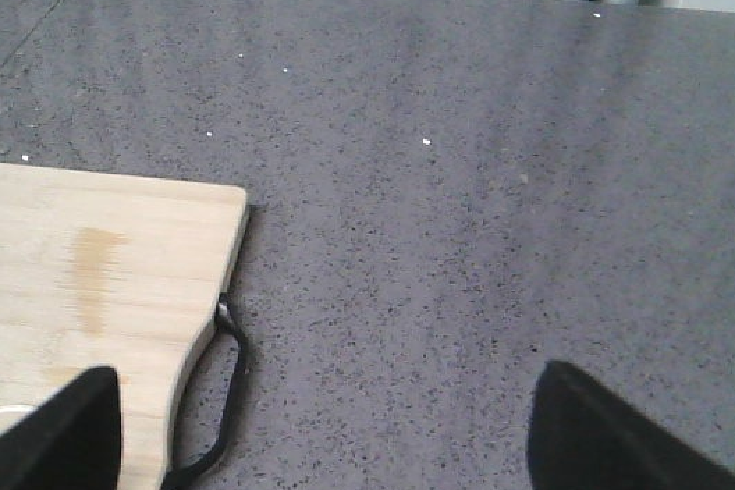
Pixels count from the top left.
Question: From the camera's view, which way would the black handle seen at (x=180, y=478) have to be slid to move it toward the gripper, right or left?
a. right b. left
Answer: a

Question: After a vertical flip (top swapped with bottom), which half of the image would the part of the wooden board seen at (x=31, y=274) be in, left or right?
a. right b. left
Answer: b

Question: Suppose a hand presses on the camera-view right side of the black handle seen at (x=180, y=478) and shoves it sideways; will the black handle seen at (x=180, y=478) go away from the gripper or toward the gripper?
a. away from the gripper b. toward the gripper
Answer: a

